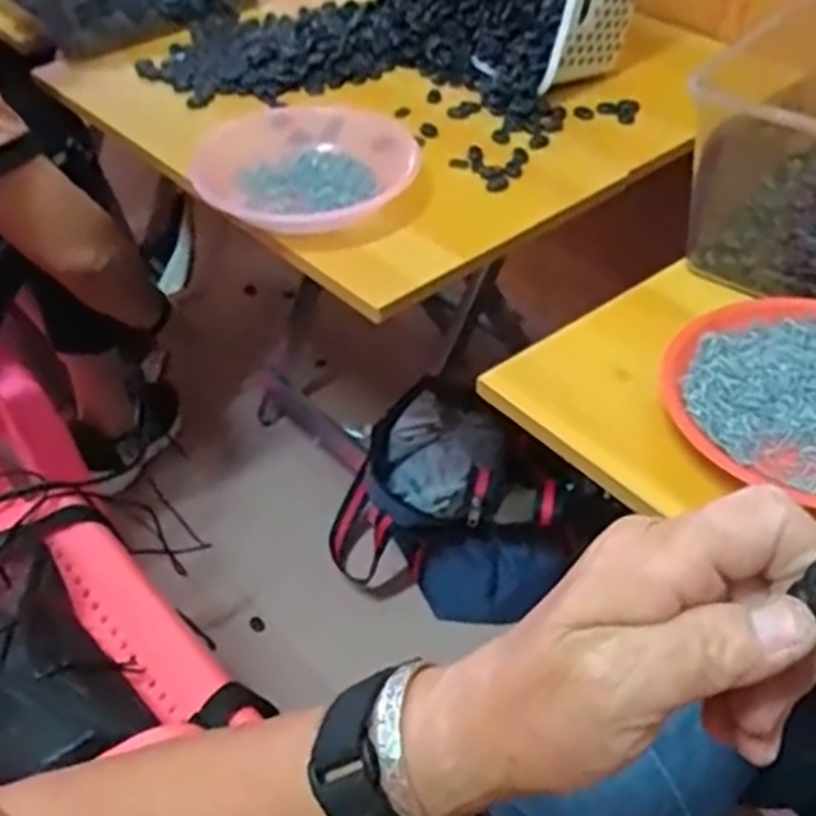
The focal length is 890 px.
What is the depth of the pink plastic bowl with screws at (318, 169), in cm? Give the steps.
Opposite edges: (187, 169), (420, 169)
Actual size ≈ 21.1 cm
Size in pixels = 420 - 187 = 233 px
Distance = focal length × actual size / size in pixels = 890 × 21.1 / 233 = 80.6 cm
